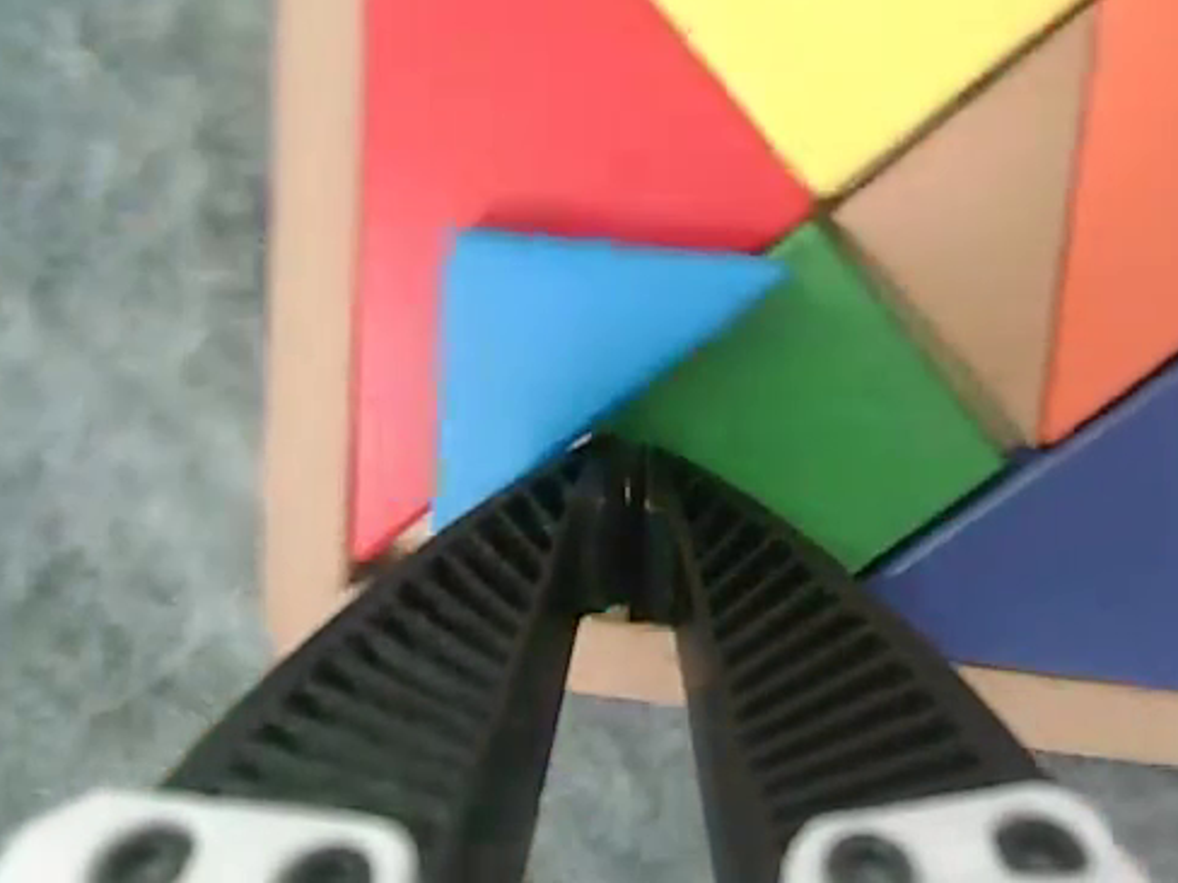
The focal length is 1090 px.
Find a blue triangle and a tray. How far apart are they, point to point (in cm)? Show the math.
Blue triangle: at (549, 346), depth ~ 12.8 cm
Tray: at (307, 206), depth ~ 13.3 cm
Offset across the image ~ 3.4 cm
Depth offset = 13.3 - 12.8 = 0.5 cm
Total distance = sqrt(offset across the image**2 + depth offset**2) = sqrt(3.4**2 + 0.5**2) = 3.4 cm
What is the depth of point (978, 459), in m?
0.133
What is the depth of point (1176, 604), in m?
0.135
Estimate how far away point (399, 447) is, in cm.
13.8
